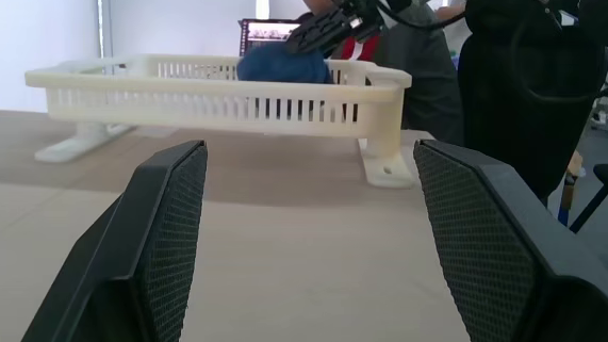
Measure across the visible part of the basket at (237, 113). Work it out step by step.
Actual size ~ 34.6 cm
Edges: (47, 99), (400, 126)
Apparent size = sqrt((400 - 47)**2 + (126 - 99)**2) = 354 px
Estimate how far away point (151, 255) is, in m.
0.06
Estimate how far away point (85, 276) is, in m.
0.06
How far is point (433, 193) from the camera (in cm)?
9.2
